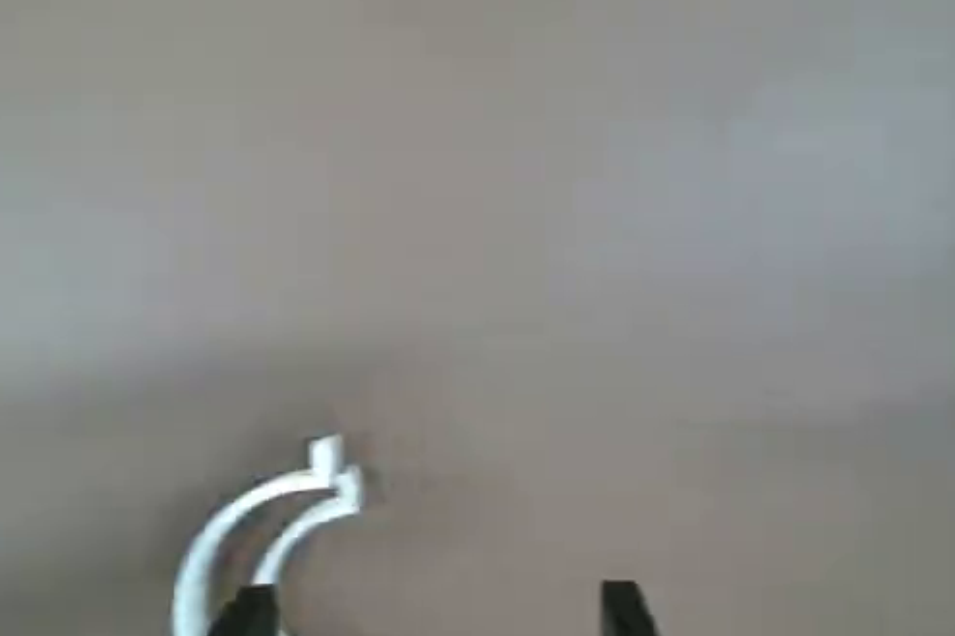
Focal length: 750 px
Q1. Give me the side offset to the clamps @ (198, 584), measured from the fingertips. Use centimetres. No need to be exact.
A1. left by 15 centimetres

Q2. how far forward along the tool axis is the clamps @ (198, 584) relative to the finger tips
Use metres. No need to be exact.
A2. 0.25 metres

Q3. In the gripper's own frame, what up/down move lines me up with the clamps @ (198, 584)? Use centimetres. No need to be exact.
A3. down by 11 centimetres

